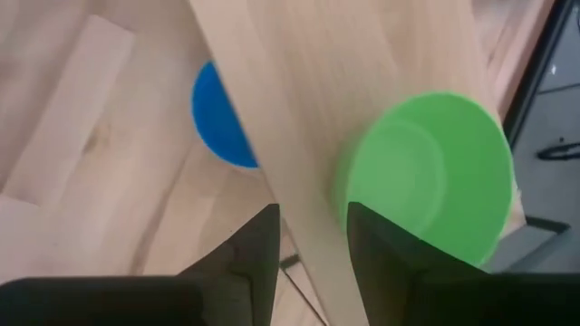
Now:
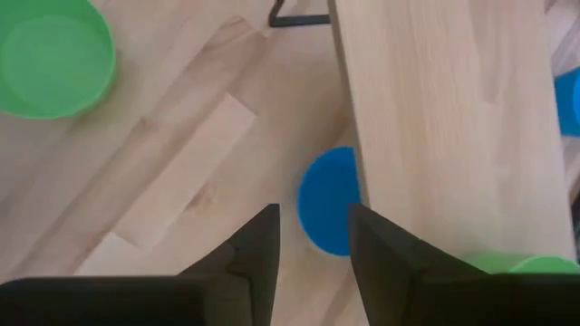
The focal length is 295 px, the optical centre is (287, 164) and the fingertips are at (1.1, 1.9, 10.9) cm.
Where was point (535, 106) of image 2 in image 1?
out of view
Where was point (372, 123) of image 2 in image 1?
out of view
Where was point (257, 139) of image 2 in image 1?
[144, 59]
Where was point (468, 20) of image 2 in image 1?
out of view
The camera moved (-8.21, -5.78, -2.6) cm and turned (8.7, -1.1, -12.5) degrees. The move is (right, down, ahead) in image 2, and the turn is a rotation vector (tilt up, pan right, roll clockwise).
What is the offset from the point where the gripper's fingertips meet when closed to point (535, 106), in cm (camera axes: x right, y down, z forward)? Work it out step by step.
Match in image 1: out of view, so can't triangulate
Estimated depth: about 25.5 cm
Right of the camera: about 21.7 cm
Down from the camera: about -5.1 cm
Offset = (right, down, depth) - fingertips = (21.7, -5.1, 25.5) - (1.1, 1.9, 10.9) = (20.6, -7.0, 14.6) cm
Is that point where the fingertips would close? no
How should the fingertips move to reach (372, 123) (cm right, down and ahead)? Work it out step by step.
Match in image 1: out of view, so can't triangulate
Estimated depth: about 20.9 cm
Right of the camera = (x - centre x) * depth / focal length = (372 - 287) * 20.9 / 295 = 6.0 cm
Down from the camera = (y - centre y) * depth / focal length = (123 - 164) * 20.9 / 295 = -2.9 cm
Offset = (right, down, depth) - fingertips = (6.0, -2.9, 20.9) - (1.1, 1.9, 10.9) = (4.9, -4.8, 10.0) cm
Is that point where the fingertips would close? no
